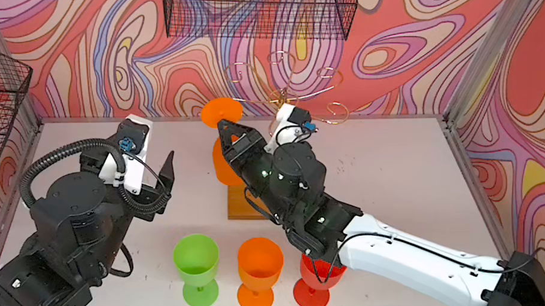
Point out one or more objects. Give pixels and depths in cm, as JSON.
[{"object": "green wine glass", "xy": [198, 257], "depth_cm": 83.8}]
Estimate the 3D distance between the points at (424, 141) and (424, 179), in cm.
16.2
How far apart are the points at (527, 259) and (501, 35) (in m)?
0.81
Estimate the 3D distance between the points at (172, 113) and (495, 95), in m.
0.85
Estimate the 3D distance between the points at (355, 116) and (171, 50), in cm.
56.2
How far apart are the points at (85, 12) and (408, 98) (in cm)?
89.9
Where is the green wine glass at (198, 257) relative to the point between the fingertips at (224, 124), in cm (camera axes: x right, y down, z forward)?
-5.0, 24.7, 9.0
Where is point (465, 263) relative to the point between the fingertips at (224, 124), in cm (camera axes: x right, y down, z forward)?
26.8, 17.7, -26.0
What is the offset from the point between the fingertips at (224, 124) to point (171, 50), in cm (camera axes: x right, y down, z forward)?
-13.4, -21.8, 36.7
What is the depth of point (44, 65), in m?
1.14
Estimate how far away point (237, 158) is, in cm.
65.7
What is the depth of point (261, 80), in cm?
119.8
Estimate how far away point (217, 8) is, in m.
1.05
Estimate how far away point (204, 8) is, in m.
1.05
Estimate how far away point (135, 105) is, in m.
1.24
